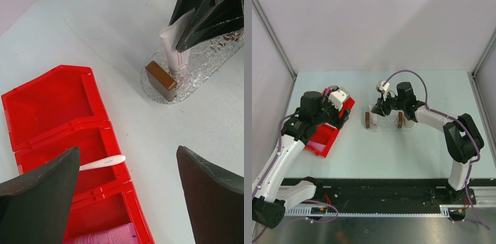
Quick sanity check: is the red bin seen at (47, 107) closer than 70 centimetres to the end effector tips? Answer in JSON. Answer: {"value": true}
